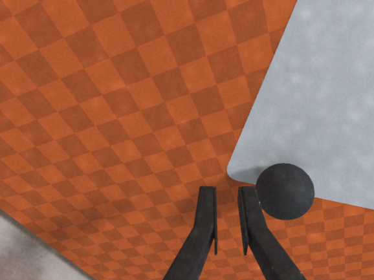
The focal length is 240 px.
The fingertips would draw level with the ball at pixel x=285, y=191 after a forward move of 1.3 cm.
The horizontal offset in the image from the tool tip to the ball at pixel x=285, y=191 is 4.0 cm to the right.
